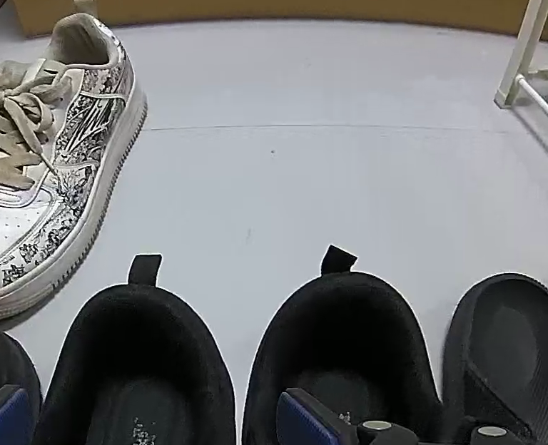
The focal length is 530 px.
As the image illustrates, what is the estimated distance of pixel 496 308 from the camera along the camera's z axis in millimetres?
337

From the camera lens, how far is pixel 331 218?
421 millimetres

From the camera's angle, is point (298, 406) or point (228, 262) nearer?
point (298, 406)

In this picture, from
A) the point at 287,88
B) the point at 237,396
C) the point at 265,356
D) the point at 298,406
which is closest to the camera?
the point at 298,406

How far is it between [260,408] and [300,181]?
0.25 metres

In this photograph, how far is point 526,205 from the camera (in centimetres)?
44.5

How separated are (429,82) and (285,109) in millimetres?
174

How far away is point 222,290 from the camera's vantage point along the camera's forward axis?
1.226 feet

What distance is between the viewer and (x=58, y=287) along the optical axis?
0.37 m

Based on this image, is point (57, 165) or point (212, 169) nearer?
point (57, 165)

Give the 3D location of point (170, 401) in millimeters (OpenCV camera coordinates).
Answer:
(-54, 98, 274)

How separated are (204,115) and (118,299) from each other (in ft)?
0.96

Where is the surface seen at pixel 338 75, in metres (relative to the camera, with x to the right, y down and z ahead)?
(0.074, -0.157, 0.557)

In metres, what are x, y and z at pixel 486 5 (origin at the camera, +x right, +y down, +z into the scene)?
(0.287, -0.280, 0.612)

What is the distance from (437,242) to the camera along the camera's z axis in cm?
41.2

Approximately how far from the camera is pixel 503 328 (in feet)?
1.08

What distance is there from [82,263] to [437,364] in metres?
0.27

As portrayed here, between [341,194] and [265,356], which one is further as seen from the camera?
[341,194]

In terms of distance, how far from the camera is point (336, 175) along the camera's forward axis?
17.92 inches

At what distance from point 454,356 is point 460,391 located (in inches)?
1.13

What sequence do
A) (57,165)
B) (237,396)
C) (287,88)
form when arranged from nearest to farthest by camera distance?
(237,396) → (57,165) → (287,88)

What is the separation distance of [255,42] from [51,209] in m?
0.34

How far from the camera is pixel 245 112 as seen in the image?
0.51m
